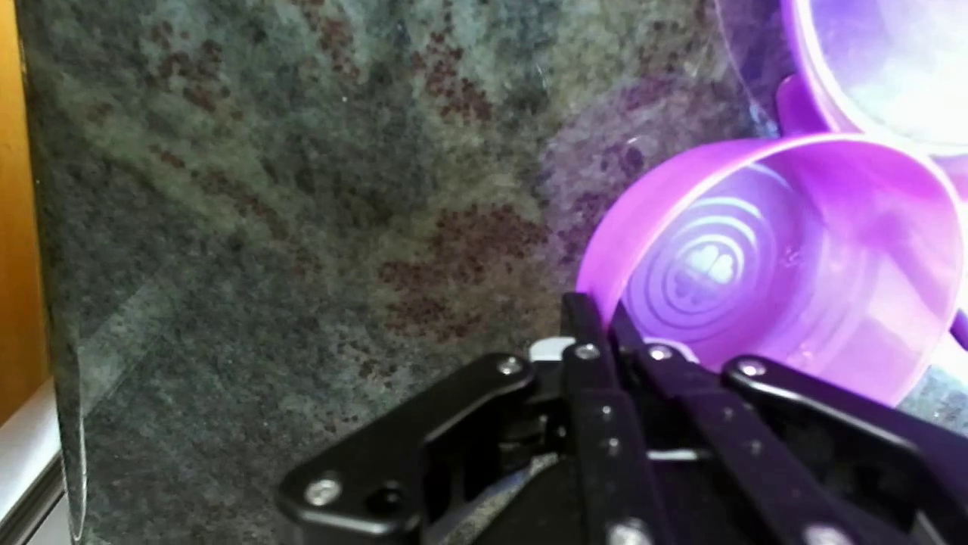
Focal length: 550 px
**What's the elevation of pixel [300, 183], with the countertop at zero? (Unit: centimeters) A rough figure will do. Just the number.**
0

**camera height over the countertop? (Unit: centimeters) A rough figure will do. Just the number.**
18

